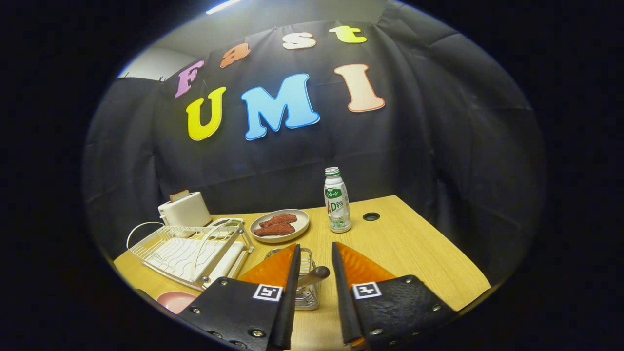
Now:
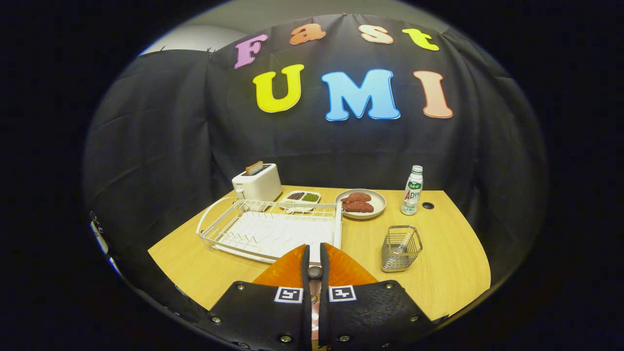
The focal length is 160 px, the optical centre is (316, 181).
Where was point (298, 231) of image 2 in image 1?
[202, 254]
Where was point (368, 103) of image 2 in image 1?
[284, 112]
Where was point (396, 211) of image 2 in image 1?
[325, 229]
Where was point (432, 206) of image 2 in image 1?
[377, 217]
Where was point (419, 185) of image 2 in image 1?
[337, 191]
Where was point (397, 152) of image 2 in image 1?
[324, 161]
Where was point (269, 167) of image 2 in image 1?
[192, 195]
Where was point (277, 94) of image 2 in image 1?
[203, 120]
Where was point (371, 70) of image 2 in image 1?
[287, 78]
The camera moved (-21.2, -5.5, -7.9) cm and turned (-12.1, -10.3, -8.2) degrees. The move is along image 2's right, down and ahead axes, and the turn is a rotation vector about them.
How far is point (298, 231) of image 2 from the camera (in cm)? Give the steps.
Same point in image 1: (202, 254)
Lens distortion: too large to triangulate
Depth ≈ 47.7 cm
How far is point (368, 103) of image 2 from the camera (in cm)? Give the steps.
Same point in image 1: (284, 112)
Lens distortion: too large to triangulate
Depth ≈ 61.7 cm
